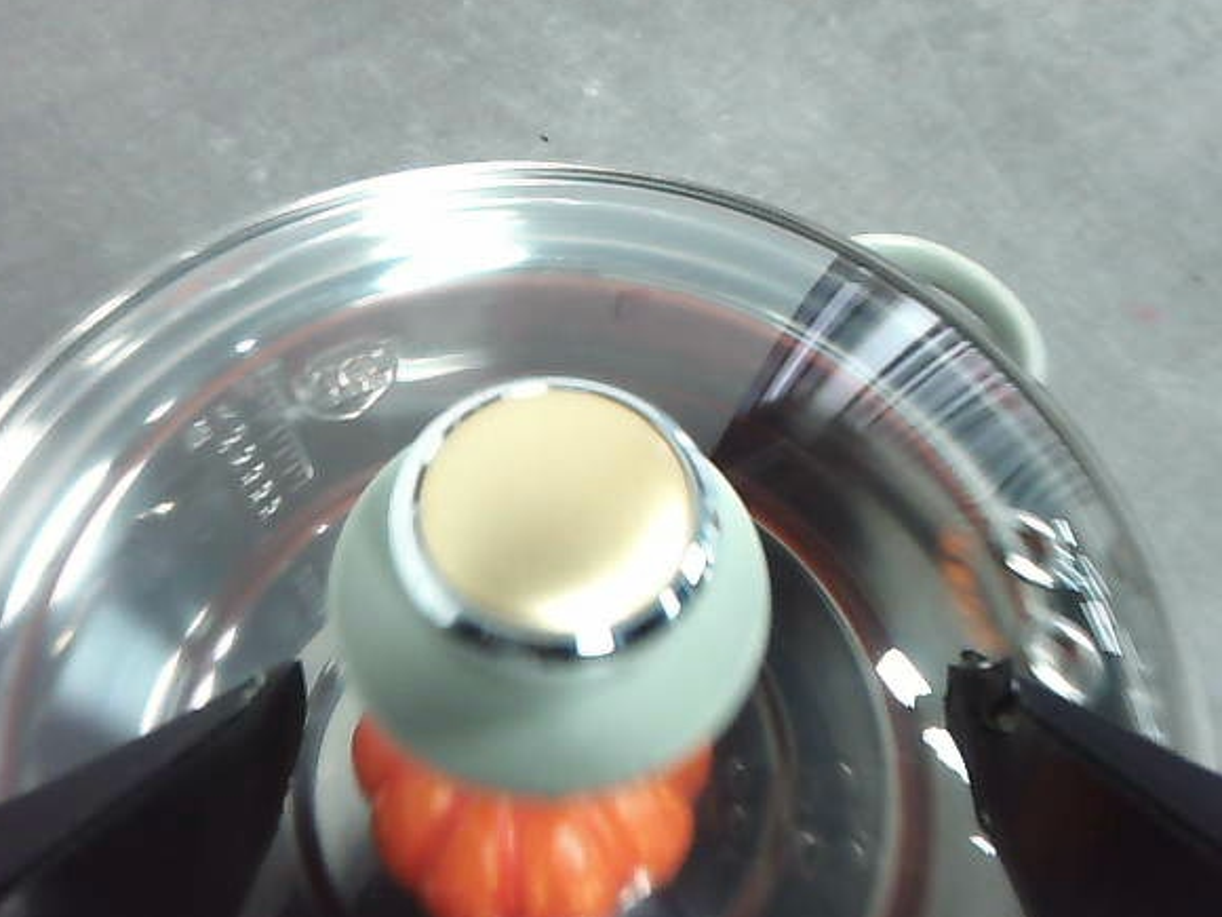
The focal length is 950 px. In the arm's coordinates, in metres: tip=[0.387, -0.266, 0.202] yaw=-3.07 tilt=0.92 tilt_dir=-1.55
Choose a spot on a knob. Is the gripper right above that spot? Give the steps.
Knob: pixel (550, 559)
Going straight down, the gripper lands at: (625, 723)
Gap right in the picture ~ -0.012 m
Gap up in the picture ~ 0.018 m
Picture right, in the arm's axes = (cos(yaw), sin(yaw)) = (cos(-3.07), sin(-3.07)) = (-0.997, -0.072)
Picture up, in the arm's axes = (-sin(yaw), cos(yaw)) = (0.072, -0.997)
Move = gap right * picture right + gap up * picture up = -0.012 * (-0.997, -0.072) + 0.018 * (0.072, -0.997) = (0.013, -0.017) m
Target = tip + move = (0.387, -0.266) + (0.013, -0.017) = (0.400, -0.283) m
Length of the move = sqrt(0.013**2 + (-0.017)**2) = 0.021 m
Lined up (within 0.02 m)? 0.021 >= 0.02, so no
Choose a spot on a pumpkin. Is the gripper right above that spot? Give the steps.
Pumpkin: pixel (523, 854)
Going straight down, the gripper lands at: (625, 723)
Gap right in the picture ~ -0.018 m
Gap up in the picture ~ -0.004 m
Picture right, in the arm's axes = (cos(yaw), sin(yaw)) = (cos(-3.07), sin(-3.07)) = (-0.997, -0.072)
Picture up, in the arm's axes = (-sin(yaw), cos(yaw)) = (0.072, -0.997)
Move = gap right * picture right + gap up * picture up = -0.018 * (-0.997, -0.072) + (-0.004) * (0.072, -0.997) = (0.018, 0.005) m
Target = tip + move = (0.387, -0.266) + (0.018, 0.005) = (0.405, -0.261) m
Length of the move = sqrt(0.018**2 + 0.005**2) = 0.019 m
Lined up (within 0.02 m)? 0.019 < 0.02, so yes
